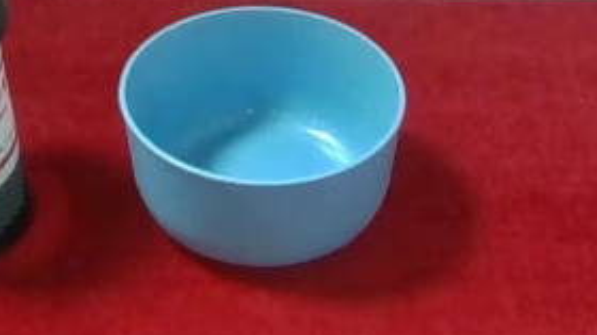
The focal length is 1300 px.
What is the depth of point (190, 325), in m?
0.509
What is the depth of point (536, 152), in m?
0.587
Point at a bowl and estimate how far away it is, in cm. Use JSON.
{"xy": [263, 133], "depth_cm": 58.1}
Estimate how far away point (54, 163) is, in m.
0.569
